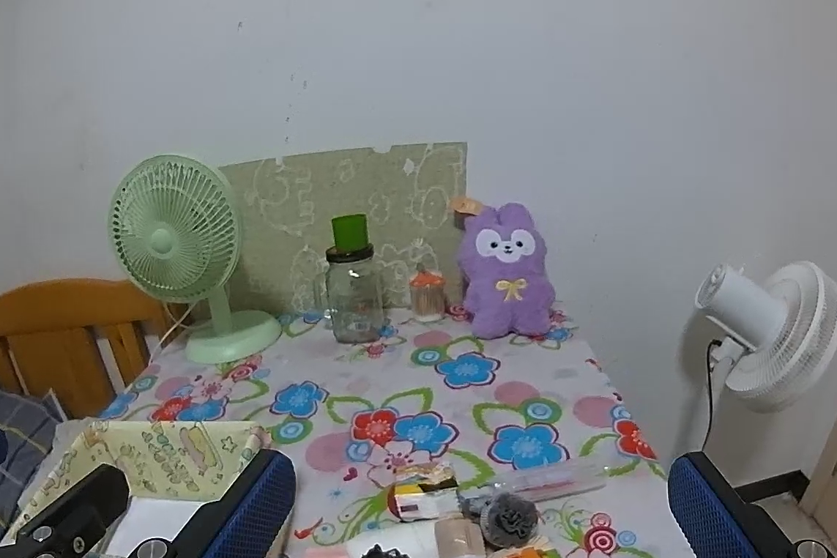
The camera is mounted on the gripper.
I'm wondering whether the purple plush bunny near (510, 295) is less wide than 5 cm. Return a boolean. false
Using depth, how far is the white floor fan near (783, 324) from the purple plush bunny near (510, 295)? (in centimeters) 47.5 cm
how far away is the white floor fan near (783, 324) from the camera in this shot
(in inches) 25.5 in
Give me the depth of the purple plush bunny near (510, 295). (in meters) 0.660 m
